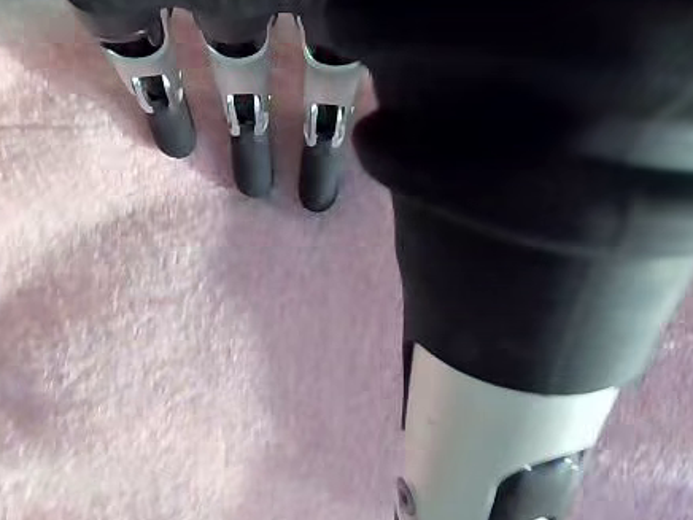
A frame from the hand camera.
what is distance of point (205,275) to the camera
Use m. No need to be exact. 0.17 metres.
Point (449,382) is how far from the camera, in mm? 63 millimetres.
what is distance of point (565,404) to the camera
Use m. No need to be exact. 0.06 metres.
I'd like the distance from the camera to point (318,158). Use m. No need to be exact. 0.15 metres.
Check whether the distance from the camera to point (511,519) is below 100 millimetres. Yes.
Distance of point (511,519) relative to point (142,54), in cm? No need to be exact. 13 centimetres.
